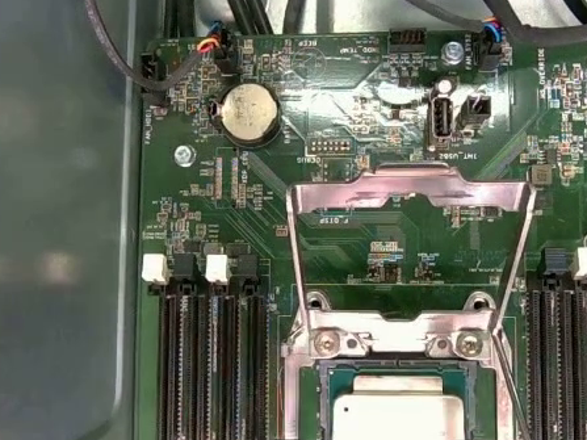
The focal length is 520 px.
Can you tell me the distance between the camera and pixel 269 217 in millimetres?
183

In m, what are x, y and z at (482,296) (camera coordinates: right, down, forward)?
(0.063, 0.026, 0.169)

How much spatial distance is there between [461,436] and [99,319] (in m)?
0.120

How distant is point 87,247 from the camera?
16.2 cm

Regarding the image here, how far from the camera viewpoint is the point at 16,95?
0.132 metres

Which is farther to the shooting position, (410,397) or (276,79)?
(276,79)

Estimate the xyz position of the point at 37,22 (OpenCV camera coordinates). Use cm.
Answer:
(-6.6, -5.1, 14.0)

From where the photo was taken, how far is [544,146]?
0.172m

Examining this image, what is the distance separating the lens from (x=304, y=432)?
17.2 centimetres

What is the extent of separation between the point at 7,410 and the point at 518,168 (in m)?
0.164

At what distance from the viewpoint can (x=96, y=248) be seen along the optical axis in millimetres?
167

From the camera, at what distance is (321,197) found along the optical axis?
0.423 feet

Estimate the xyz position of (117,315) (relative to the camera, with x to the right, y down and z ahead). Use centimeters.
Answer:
(-5.9, 3.2, 17.8)

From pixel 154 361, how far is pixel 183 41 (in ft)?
0.377

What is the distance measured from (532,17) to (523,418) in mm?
145

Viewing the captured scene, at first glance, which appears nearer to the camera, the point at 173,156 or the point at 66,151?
the point at 66,151

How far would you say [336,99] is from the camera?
184mm

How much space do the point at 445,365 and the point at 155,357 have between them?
0.098 m

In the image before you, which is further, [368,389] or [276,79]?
[276,79]

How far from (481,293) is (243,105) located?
103 mm

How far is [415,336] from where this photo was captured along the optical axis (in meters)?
0.164
